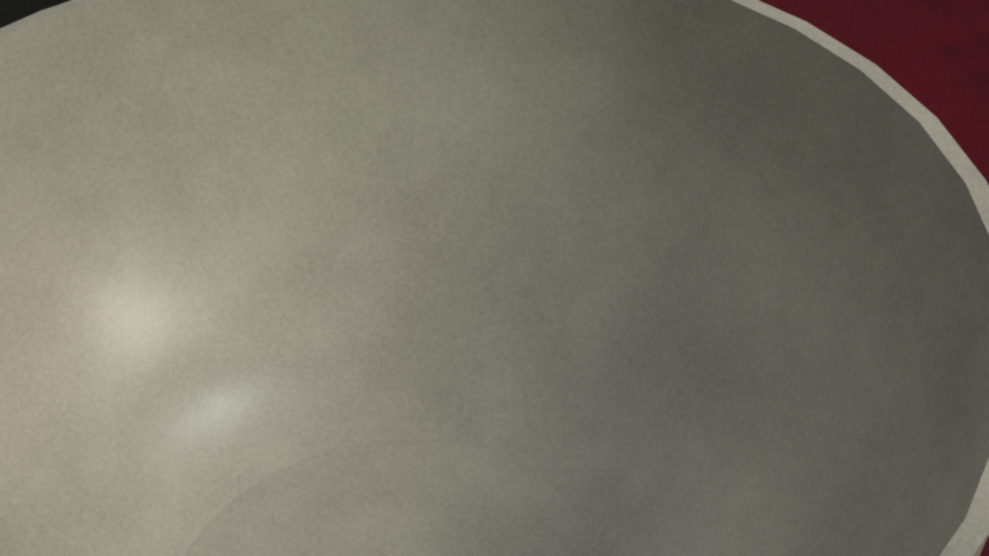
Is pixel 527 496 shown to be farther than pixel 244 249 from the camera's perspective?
No

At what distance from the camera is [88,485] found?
27.7 centimetres

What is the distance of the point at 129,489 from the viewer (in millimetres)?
281

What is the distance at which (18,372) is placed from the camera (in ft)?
0.908

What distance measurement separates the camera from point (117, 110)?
11.30 inches

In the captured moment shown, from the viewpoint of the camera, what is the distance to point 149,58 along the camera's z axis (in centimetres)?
28.7

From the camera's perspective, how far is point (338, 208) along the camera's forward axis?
0.303 meters

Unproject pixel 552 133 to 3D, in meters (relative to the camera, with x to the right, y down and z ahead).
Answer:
(0.011, -0.028, 0.294)

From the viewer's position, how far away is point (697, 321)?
27.9 centimetres

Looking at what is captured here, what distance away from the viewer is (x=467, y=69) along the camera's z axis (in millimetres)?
295

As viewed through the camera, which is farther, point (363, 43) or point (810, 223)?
point (363, 43)

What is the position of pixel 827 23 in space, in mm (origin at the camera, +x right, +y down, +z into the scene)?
(87, -66, 402)

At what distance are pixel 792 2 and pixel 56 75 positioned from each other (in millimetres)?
210

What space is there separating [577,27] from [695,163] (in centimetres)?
3.3

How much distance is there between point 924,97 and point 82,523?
0.727 feet

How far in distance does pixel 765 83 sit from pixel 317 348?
101 mm

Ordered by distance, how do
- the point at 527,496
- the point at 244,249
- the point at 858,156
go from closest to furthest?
the point at 858,156 < the point at 527,496 < the point at 244,249

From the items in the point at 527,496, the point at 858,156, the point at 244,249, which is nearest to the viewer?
the point at 858,156

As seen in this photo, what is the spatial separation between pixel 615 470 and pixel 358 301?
6.2 cm

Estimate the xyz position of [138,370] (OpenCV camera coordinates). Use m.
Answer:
(-0.067, 0.017, 0.290)

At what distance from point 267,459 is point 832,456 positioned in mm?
106

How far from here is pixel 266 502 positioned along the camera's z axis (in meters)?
0.283

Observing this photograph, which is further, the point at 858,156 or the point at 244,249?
the point at 244,249
